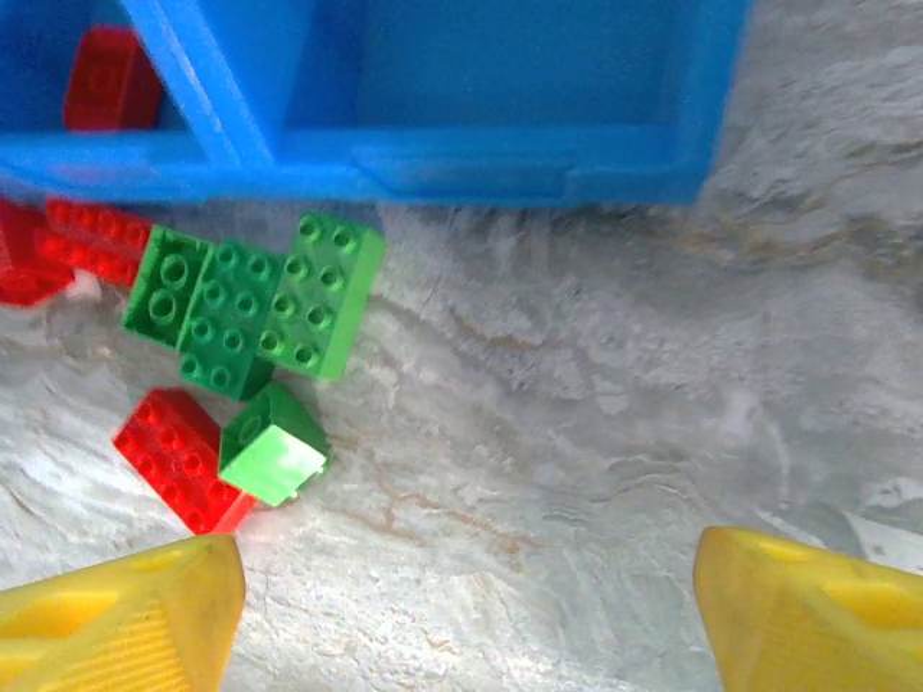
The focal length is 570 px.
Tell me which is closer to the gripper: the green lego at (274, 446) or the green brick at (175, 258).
green lego
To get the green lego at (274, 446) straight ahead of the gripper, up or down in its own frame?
down
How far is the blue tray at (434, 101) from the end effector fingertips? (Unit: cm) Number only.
20.2
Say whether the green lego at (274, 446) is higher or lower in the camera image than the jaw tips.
higher
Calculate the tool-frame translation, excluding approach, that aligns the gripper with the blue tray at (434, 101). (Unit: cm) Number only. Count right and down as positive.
-1.3, -6.4
